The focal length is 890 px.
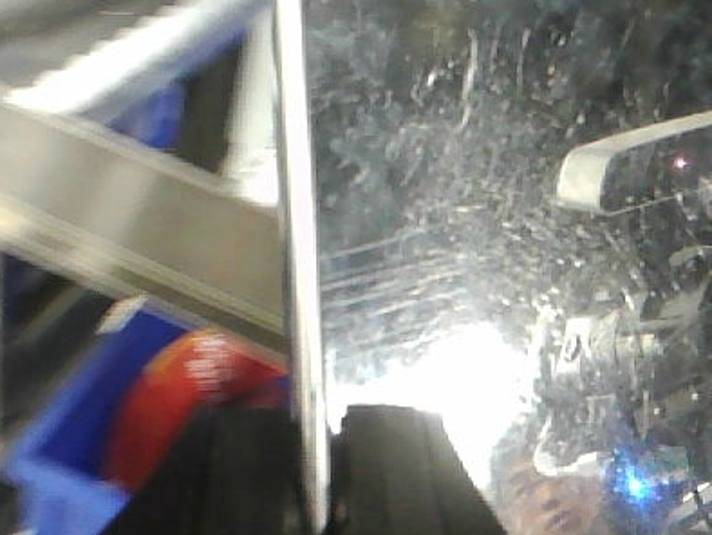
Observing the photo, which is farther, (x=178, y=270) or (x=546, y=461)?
(x=178, y=270)

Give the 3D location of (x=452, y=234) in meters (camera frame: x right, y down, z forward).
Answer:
(0.017, -0.006, 0.162)

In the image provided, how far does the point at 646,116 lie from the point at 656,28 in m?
0.02

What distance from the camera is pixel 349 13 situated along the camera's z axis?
16.3 cm

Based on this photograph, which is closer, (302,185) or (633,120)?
(302,185)

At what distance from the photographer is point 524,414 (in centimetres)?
16.1

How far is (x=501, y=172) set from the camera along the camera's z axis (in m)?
0.17

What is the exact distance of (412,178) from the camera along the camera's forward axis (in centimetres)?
15.9

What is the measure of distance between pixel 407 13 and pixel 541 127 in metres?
0.03

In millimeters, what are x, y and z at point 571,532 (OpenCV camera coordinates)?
(38, 47, 168)

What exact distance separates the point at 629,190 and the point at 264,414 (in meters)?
0.10

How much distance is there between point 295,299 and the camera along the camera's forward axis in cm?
11.8

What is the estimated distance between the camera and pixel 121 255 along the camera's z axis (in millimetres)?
494

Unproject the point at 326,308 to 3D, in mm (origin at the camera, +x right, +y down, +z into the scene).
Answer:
(-5, 7, 164)

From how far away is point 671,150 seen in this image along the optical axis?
0.18 m

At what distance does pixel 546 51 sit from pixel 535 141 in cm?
1.9

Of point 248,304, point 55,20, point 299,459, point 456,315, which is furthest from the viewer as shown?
point 55,20

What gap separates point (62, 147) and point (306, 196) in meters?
0.37

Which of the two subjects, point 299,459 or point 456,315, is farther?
point 456,315

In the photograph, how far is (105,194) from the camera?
0.47 metres

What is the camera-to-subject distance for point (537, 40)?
17.4 cm

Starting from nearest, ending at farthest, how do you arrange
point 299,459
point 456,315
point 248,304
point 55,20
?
point 299,459
point 456,315
point 248,304
point 55,20

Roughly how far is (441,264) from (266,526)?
0.258ft
